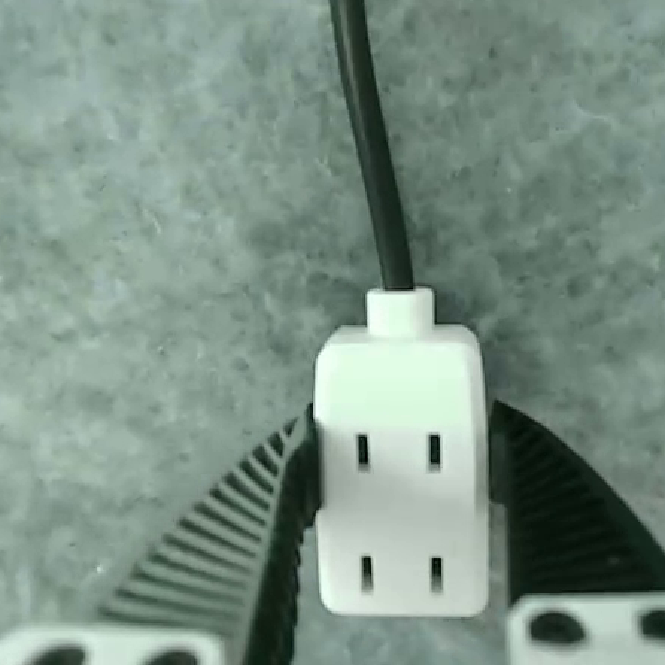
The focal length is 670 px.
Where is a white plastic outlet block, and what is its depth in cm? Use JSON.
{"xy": [398, 464], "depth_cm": 10.8}
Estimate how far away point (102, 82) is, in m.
0.11
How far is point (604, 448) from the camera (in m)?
0.13
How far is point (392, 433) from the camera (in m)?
0.11
